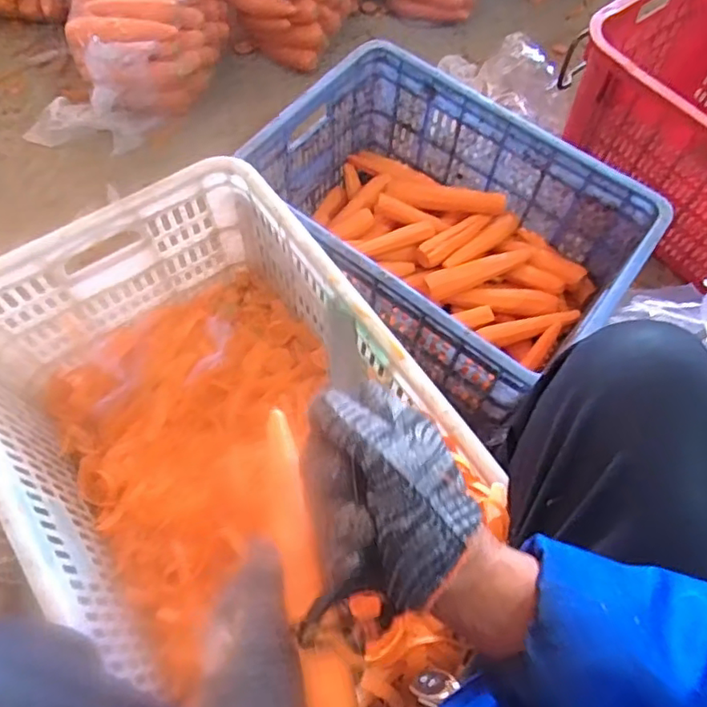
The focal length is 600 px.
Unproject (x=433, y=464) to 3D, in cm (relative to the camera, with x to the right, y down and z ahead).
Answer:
(4.2, 5.9, 31.8)

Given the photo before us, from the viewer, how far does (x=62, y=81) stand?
1303 mm

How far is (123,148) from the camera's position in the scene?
1176 mm

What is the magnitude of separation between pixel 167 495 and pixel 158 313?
0.284 m

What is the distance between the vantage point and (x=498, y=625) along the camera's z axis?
0.316m

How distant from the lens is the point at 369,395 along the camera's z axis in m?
0.372

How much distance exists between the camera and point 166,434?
815mm

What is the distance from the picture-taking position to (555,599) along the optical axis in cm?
30.4

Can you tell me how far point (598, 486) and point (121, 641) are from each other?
1.594 feet

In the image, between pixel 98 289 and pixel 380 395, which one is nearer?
pixel 380 395

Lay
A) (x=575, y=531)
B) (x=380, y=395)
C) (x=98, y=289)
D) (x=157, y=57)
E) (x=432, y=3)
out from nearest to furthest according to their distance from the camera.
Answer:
1. (x=380, y=395)
2. (x=575, y=531)
3. (x=98, y=289)
4. (x=157, y=57)
5. (x=432, y=3)

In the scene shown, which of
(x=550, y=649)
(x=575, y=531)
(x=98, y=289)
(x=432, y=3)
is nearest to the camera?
(x=550, y=649)

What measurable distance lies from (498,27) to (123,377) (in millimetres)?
1245

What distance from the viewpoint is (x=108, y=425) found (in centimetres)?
82.7

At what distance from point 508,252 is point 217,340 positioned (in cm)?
48.1

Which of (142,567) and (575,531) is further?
(142,567)

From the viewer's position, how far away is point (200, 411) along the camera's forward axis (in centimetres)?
83.3

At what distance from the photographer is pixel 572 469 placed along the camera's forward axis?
45.4 centimetres

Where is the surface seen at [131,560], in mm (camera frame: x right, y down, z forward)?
(-271, 252, 727)

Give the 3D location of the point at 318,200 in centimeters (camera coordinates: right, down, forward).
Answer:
(-6.4, -28.0, 109.4)

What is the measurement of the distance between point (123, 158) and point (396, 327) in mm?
695

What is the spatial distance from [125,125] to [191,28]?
0.229 meters

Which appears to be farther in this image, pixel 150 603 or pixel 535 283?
pixel 535 283
